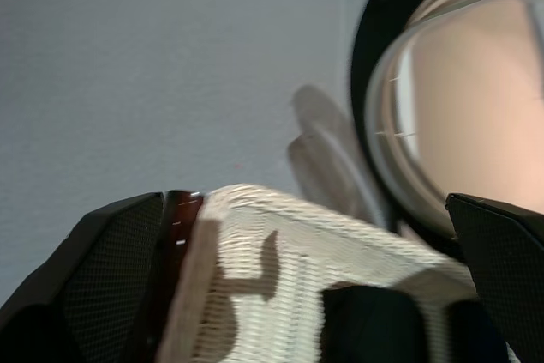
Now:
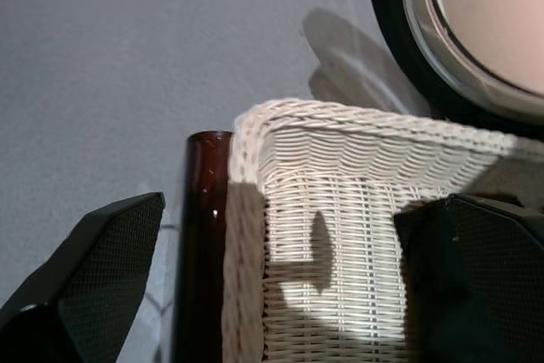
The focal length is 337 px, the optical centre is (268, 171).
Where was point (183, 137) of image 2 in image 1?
[163, 171]
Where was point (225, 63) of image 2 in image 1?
[218, 114]
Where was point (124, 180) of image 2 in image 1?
[98, 198]
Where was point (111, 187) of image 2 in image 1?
[84, 202]
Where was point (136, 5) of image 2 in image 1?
[151, 44]
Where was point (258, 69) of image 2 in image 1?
[245, 125]
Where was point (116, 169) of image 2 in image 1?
[94, 186]
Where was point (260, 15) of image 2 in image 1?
[258, 79]
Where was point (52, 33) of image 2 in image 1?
[69, 50]
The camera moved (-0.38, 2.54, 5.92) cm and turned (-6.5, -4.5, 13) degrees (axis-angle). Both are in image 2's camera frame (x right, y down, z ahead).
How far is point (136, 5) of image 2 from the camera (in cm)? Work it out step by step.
Same point in image 1: (151, 44)
Lens distortion: small
Without the rotation = (151, 44) rotated by (6.5, 4.5, -13) degrees = (145, 31)
Parallax in y = 31 - 5 = 26 px
Pixels from centre = 31 - 171 = -140 px
Depth = (focal length × move down - pixels from centre × move ahead) / parallax = (337 × 2.54 - (-140) × 5.92) / 26 = (855.98 - (-828.8)) / 26 = 1684.78 / 26 = 64.8 cm
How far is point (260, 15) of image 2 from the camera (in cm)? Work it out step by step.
Same point in image 1: (258, 79)
Lens distortion: small
Without the rotation = (258, 79) rotated by (6.5, 4.5, -13) degrees = (259, 39)
Parallax in y = 39 - 15 = 24 px
Pixels from centre = 39 - 171 = -132 px
Depth = (focal length × move down - pixels from centre × move ahead) / parallax = (337 × 2.54 - (-132) × 5.92) / 24 = (855.98 - (-781.44)) / 24 = 1637.42 / 24 = 68.2 cm
